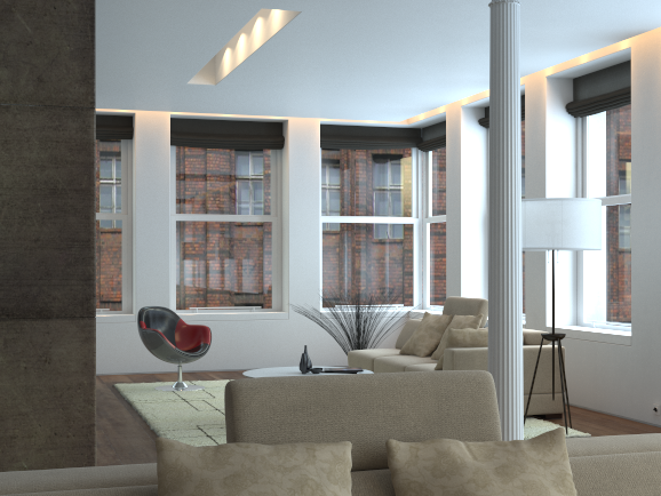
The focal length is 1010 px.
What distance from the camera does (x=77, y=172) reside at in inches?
191

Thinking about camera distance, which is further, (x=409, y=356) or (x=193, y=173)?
(x=193, y=173)

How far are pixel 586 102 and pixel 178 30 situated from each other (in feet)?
12.5

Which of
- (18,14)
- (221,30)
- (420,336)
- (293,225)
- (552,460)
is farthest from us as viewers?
(293,225)

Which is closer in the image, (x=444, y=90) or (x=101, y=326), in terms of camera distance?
(x=444, y=90)

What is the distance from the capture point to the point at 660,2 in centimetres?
680

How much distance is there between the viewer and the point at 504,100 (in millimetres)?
5214

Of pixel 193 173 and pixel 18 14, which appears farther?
pixel 193 173

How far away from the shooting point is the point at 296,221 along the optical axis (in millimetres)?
12223

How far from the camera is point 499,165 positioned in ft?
17.1

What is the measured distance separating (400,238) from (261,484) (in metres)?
10.6

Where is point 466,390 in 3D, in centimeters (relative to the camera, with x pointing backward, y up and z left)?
(-289, -41, -39)

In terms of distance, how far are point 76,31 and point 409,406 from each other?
289 centimetres

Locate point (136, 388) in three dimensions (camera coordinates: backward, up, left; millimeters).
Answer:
(-10126, -1404, 1941)

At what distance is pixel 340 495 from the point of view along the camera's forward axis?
2538 millimetres

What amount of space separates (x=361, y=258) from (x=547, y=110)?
157 inches

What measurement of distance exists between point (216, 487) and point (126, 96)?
856 cm

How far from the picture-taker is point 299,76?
939 cm

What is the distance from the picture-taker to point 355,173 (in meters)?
12.8

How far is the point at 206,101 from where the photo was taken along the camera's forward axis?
10816mm

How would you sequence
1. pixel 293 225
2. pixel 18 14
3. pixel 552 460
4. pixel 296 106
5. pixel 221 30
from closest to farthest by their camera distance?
pixel 552 460, pixel 18 14, pixel 221 30, pixel 296 106, pixel 293 225

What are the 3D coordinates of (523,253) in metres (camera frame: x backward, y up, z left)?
(-10.55, -0.05, -2.00)

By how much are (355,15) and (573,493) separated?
499cm
